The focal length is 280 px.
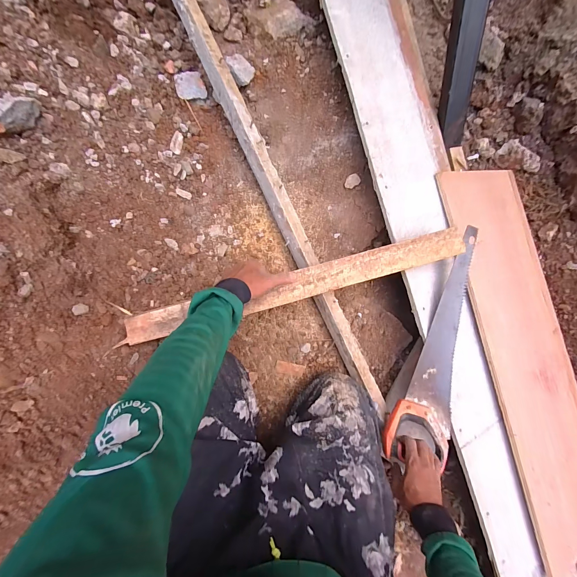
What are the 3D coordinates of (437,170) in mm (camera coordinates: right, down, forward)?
(350, -277, 664)

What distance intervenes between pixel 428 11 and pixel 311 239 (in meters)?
0.760

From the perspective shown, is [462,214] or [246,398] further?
[462,214]

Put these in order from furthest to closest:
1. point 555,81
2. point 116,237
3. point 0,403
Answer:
point 555,81 → point 116,237 → point 0,403

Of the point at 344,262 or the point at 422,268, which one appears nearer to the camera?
the point at 344,262

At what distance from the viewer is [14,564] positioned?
16.6 centimetres

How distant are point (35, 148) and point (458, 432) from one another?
1030mm

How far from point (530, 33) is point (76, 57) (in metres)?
1.081

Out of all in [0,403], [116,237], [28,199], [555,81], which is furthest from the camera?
[555,81]

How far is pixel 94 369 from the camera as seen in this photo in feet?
1.676

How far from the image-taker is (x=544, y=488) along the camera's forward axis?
62.8cm

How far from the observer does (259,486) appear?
1.296 feet

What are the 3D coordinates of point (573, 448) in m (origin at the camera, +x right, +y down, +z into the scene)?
(0.684, 0.384, 0.677)

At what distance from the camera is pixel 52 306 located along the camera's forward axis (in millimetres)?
500

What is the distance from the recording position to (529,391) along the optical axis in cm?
65.6

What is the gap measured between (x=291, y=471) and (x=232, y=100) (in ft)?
2.335

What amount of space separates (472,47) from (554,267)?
23.13 inches

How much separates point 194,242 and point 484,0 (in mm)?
774

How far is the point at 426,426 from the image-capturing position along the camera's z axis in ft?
1.935

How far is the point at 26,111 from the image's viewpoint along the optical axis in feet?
1.686

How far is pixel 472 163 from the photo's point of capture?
0.800m

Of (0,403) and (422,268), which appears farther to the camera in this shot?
(422,268)

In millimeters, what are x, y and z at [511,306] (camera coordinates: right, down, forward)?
(538, 44, 681)
